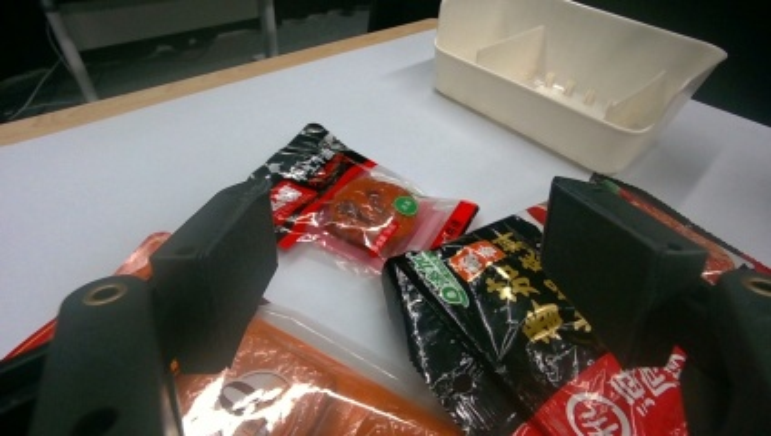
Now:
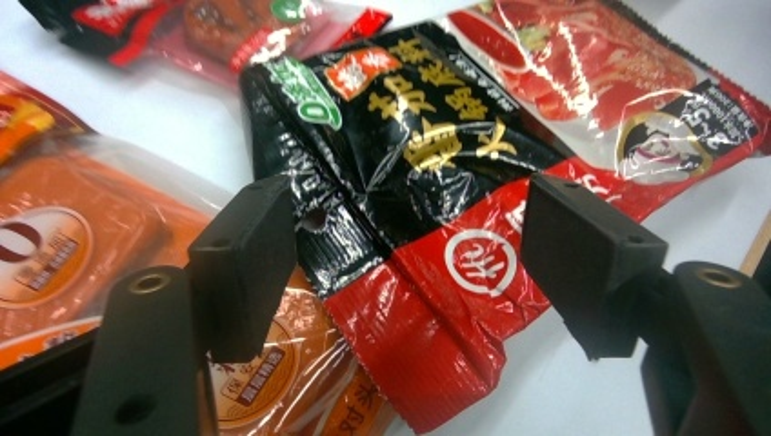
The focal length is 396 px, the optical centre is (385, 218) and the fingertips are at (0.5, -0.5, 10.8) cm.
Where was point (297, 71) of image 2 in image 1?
[431, 261]
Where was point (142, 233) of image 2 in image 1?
[325, 392]
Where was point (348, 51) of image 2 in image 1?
[464, 244]
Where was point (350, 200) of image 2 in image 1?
[489, 368]
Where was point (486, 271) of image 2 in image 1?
[602, 431]
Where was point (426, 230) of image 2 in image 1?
[550, 392]
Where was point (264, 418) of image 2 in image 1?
out of view
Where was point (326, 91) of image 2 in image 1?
[454, 277]
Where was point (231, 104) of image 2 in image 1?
[366, 279]
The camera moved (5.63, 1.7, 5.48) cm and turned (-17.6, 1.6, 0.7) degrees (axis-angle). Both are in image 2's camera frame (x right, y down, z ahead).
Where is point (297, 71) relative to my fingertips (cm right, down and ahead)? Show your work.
Same point in image 1: (431, 261)
Lens distortion: small
Corrected for the turn = (431, 261) rotated by (17.6, -1.6, -0.7) degrees = (420, 138)
Parallax in x = 420 - 297 = 123 px
Pixels from centre = 420 - 385 = 35 px
Depth = (focal length × move right - pixels from centre × move ahead) / parallax = (396 × 5.63 - 35 × 5.48) / 123 = (2229.48 - 191.8) / 123 = 2037.68 / 123 = 16.6 cm
Right of the camera = (x - centre x) × depth / focal length = (297 - 385) × 16.6 / 396 = -3.7 cm
Down from the camera = (y - centre y) × depth / focal length = (71 - 218) × 16.6 / 396 = -6.2 cm
From the fingertips = (right, down, depth) - fingertips = (-3.7, -6.2, 16.6) - (0.5, -0.5, 10.8) = (-4.2, -5.7, 5.8) cm
Between the fingers? no
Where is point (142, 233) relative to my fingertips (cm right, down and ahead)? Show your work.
Same point in image 1: (325, 392)
Lens distortion: small
Corrected for the turn = (325, 392) rotated by (17.6, -1.6, -0.7) degrees = (320, 262)
Parallax in x = 320 - 142 = 178 px
Pixels from centre = 320 - 385 = -65 px
Depth = (focal length × move right - pixels from centre × move ahead) / parallax = (396 × 5.63 - (-65) × 5.48) / 178 = (2229.48 - (-356.2)) / 178 = 2585.68 / 178 = 14.5 cm
Right of the camera = (x - centre x) × depth / focal length = (142 - 385) × 14.5 / 396 = -8.9 cm
Down from the camera = (y - centre y) × depth / focal length = (233 - 218) × 14.5 / 396 = 0.5 cm
From the fingertips = (right, down, depth) - fingertips = (-8.9, 0.5, 14.5) - (0.5, -0.5, 10.8) = (-9.4, 1.0, 3.7) cm
Between the fingers? no
